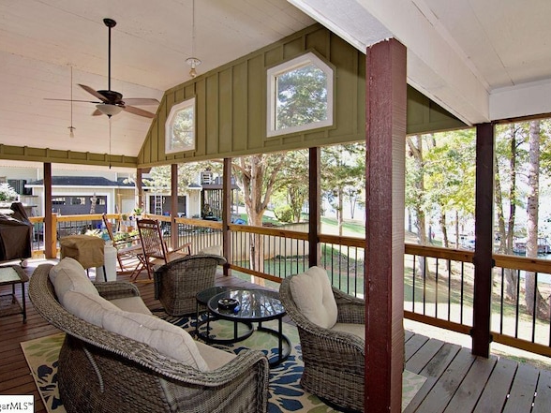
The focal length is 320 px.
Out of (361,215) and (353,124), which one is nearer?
(353,124)

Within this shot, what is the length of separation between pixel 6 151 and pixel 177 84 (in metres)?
4.01

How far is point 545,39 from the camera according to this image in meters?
1.98

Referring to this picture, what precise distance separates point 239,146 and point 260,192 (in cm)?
423

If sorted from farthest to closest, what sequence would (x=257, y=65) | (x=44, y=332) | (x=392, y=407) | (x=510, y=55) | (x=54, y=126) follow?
1. (x=54, y=126)
2. (x=257, y=65)
3. (x=44, y=332)
4. (x=510, y=55)
5. (x=392, y=407)

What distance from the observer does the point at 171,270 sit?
3.74 meters

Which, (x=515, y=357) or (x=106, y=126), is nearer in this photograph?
(x=515, y=357)

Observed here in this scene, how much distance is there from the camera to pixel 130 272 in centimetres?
629

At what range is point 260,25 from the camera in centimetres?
449

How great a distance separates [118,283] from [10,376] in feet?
3.44

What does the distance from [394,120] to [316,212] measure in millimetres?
3240

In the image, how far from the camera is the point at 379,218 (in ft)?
4.61

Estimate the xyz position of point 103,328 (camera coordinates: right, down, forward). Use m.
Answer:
(-0.87, 0.62, 1.63)

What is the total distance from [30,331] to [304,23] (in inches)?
200

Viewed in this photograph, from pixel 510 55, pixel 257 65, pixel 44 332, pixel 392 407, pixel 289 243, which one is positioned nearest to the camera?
pixel 392 407

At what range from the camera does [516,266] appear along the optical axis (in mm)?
2949

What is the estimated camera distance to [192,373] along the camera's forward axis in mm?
1443

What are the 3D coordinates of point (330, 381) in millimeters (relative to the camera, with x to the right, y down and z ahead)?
(393, 1252, 2277)

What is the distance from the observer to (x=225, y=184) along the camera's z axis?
606 cm

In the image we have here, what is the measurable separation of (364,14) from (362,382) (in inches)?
84.2

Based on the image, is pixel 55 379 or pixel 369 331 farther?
pixel 55 379

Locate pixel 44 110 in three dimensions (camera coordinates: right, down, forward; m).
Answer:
(-4.75, -1.99, 6.63)

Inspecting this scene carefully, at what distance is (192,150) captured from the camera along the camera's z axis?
268 inches
